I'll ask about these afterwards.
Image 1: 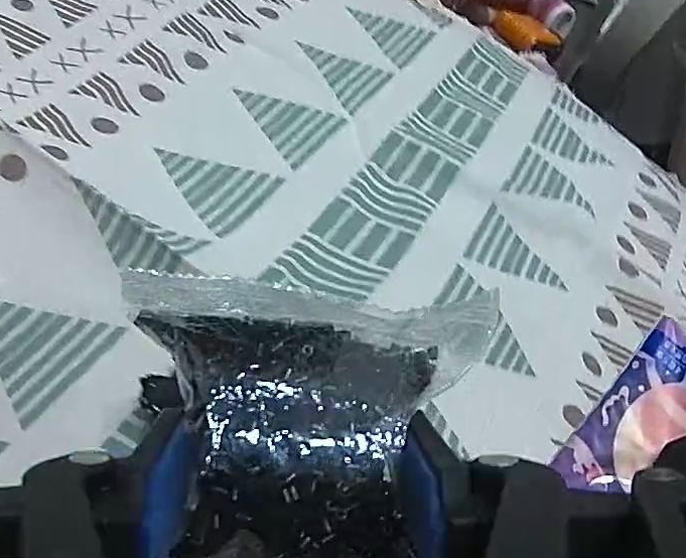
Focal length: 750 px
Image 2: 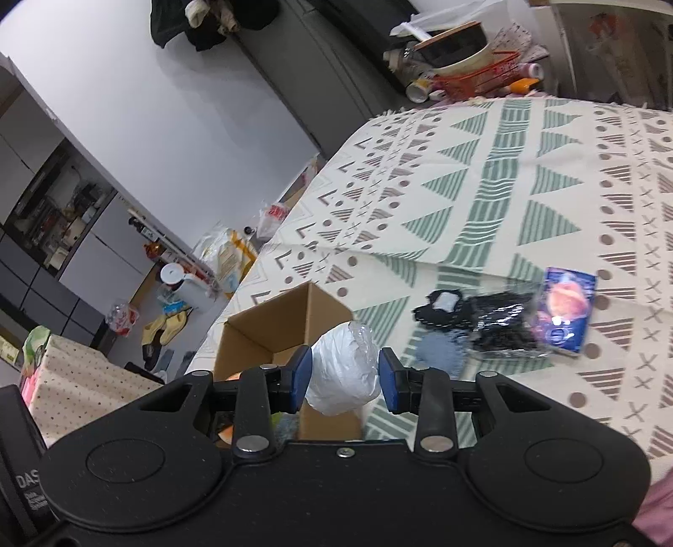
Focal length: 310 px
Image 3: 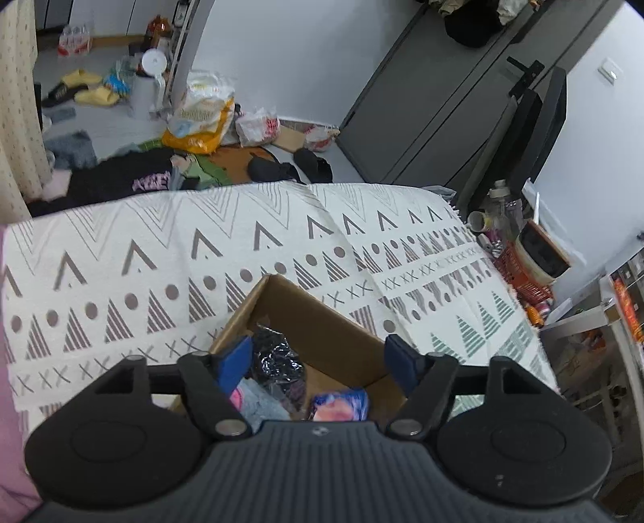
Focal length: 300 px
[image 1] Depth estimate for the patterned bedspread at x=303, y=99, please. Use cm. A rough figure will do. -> 49
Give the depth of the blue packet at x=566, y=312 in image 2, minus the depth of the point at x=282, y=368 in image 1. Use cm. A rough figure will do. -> 8
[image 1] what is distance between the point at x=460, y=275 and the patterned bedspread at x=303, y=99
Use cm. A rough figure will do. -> 16
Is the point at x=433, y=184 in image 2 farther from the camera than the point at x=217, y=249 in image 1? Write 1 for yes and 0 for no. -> 1
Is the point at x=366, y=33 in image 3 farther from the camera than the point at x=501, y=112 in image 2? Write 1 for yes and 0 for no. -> 1
